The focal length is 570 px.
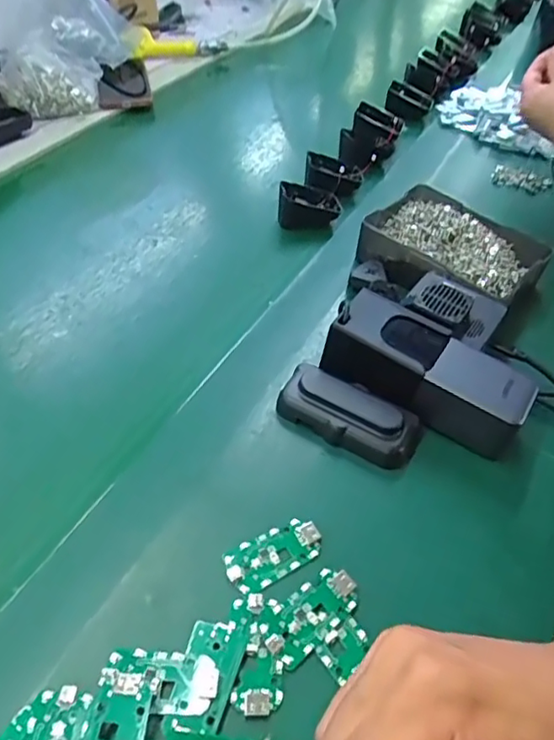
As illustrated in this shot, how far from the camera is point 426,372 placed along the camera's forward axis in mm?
423

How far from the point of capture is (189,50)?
1.00 metres

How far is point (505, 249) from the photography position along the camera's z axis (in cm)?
57.5

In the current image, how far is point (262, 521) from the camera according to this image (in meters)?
0.61

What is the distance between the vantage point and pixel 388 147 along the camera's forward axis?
737 mm

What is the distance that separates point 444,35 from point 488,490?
3.030 feet

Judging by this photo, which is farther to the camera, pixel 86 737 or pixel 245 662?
pixel 245 662

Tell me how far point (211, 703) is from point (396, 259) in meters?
0.41

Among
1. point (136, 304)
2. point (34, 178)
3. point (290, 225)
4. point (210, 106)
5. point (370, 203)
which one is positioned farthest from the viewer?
point (210, 106)

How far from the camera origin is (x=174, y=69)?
1047 mm

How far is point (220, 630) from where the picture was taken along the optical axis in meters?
0.34

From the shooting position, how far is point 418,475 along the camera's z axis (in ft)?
1.38

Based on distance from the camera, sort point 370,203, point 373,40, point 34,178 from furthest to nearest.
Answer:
point 373,40 → point 34,178 → point 370,203

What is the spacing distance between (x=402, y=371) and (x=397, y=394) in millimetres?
28

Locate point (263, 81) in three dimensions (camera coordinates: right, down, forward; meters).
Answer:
(-0.024, -0.523, 1.041)

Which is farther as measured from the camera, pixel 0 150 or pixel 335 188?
pixel 0 150

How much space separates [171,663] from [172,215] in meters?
0.49

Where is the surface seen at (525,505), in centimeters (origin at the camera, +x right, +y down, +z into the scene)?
(17.7, 9.6, 40.9)

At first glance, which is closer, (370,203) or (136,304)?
(136,304)

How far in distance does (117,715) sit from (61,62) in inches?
31.97

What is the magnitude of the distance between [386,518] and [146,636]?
0.18 m

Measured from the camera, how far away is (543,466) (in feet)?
1.44

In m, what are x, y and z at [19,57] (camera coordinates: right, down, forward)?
(-0.348, -0.422, 0.776)
